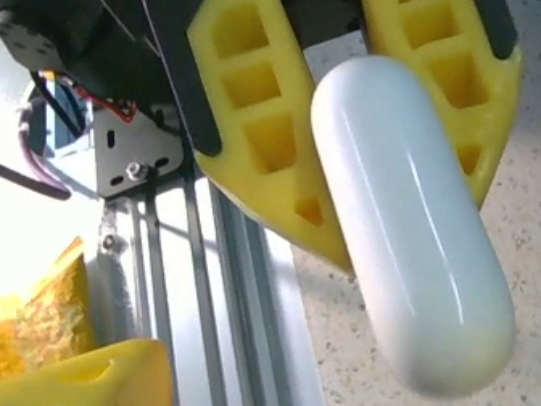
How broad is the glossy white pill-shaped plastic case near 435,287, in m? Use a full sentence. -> The width of the glossy white pill-shaped plastic case near 435,287 is 0.022 m.
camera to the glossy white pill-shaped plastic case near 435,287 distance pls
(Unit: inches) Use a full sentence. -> The glossy white pill-shaped plastic case near 435,287 lies at roughly 3.6 in from the camera.
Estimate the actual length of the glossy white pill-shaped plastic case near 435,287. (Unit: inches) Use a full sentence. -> In the real world, the longest dimension of the glossy white pill-shaped plastic case near 435,287 is about 2.3 in.
